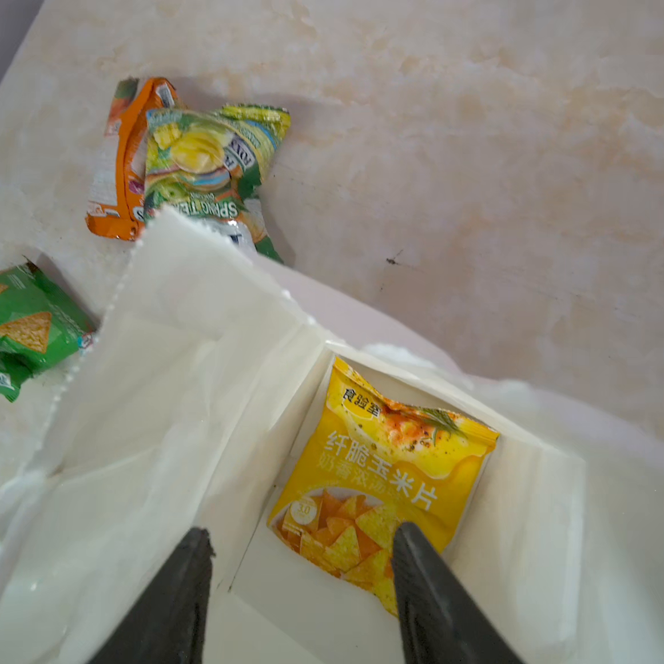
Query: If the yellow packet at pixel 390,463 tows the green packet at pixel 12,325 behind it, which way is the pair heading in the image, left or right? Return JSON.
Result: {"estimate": "right"}
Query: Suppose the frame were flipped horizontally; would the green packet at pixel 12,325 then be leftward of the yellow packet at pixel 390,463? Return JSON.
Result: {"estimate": "no"}
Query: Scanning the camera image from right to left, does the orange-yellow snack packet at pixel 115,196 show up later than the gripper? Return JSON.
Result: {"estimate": "yes"}
